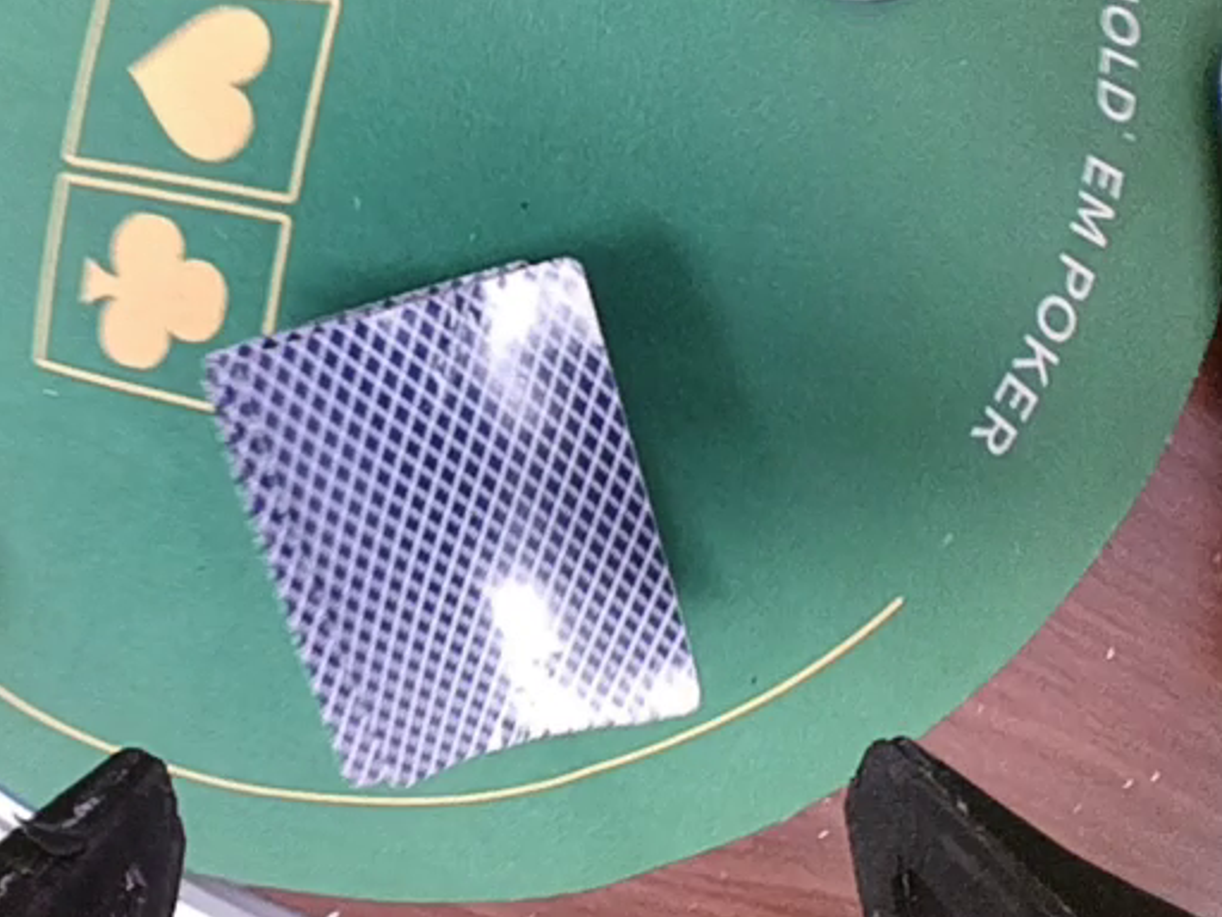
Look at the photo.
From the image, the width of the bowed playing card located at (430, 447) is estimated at 6.4 centimetres.
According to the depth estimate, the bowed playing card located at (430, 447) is 13.2 centimetres from the camera.
